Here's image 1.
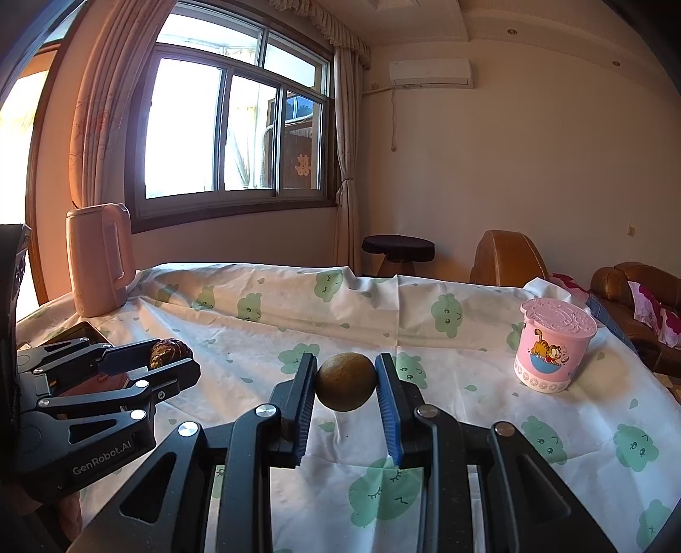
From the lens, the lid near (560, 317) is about 21.8 cm away.
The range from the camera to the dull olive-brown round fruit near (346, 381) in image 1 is 10.2 cm.
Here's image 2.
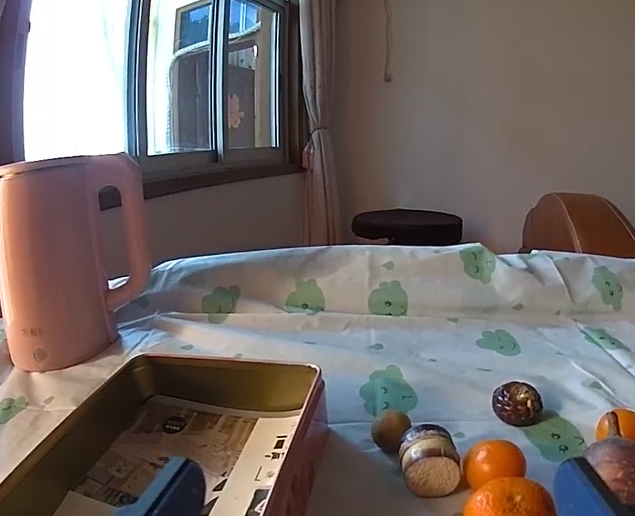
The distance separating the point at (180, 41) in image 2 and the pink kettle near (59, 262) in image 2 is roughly 163.0 cm.
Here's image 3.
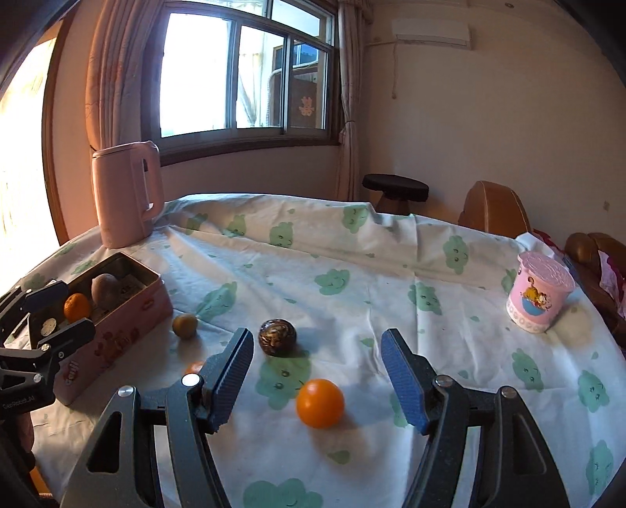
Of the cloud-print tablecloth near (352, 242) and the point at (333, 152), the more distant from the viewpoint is the point at (333, 152).
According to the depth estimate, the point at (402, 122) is 196.0 cm from the camera.
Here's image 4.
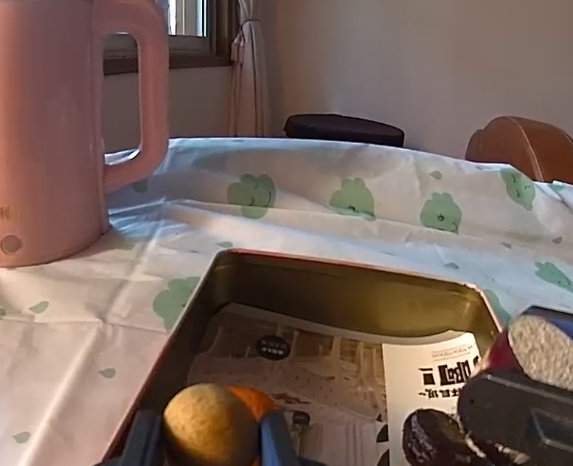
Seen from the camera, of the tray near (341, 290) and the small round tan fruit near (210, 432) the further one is the tray.
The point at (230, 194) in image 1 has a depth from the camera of 142.3 cm.
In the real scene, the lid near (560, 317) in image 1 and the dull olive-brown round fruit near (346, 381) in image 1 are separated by 27.0 cm, point to point.
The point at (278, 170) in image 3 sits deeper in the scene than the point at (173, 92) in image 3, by 79.6 cm.
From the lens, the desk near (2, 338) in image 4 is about 21.7 cm away.
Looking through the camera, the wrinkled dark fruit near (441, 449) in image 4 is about 14.7 cm away.
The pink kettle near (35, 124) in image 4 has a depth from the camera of 28.0 cm.
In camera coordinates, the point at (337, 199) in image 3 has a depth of 237.8 cm.
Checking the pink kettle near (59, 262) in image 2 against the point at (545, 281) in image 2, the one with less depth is the pink kettle near (59, 262) in image 2.
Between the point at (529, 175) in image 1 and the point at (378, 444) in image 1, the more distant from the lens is the point at (529, 175) in image 1.
